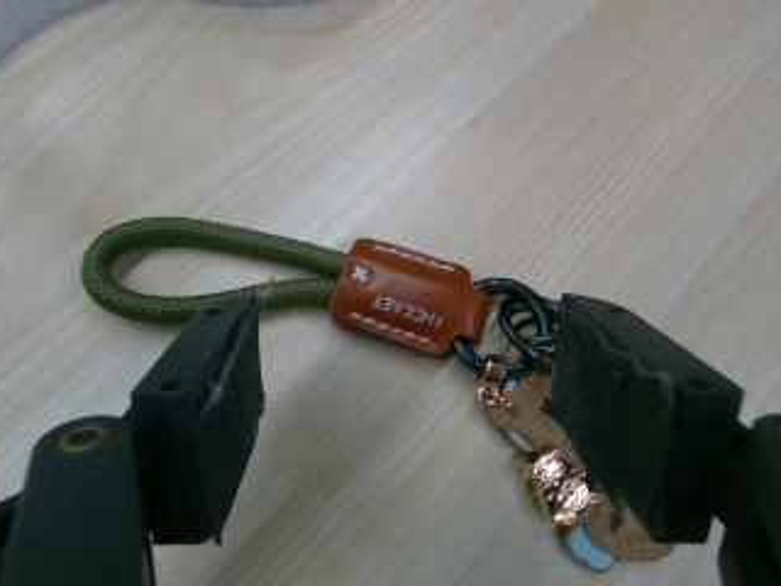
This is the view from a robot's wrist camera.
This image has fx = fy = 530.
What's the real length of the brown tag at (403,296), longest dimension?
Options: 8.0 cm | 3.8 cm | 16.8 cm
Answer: 3.8 cm
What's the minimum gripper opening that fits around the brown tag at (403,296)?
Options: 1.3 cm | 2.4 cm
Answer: 2.4 cm
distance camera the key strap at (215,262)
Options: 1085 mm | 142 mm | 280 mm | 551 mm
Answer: 142 mm
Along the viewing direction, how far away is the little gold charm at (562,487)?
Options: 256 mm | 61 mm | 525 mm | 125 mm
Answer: 125 mm
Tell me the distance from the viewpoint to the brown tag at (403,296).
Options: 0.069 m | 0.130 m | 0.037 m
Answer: 0.130 m
